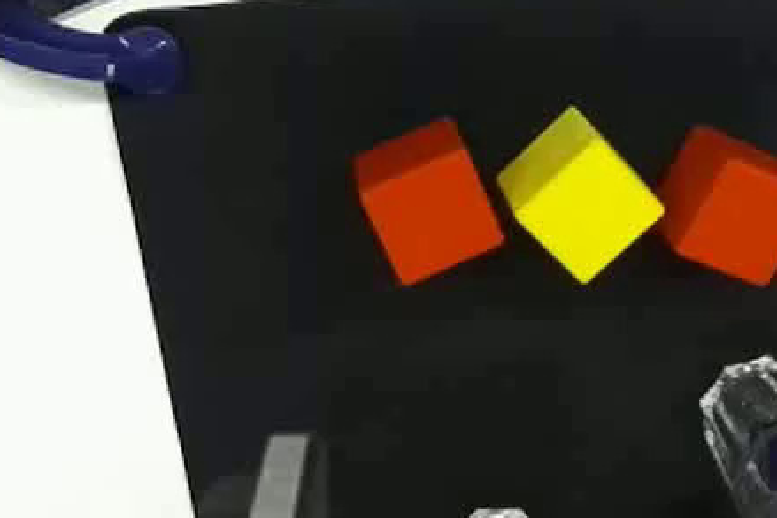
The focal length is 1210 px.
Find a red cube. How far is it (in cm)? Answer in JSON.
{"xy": [740, 204], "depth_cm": 53.8}
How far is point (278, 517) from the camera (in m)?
0.13
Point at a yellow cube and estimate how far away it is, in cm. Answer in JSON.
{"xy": [583, 204], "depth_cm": 52.9}
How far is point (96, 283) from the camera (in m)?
0.58
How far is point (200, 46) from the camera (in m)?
0.53
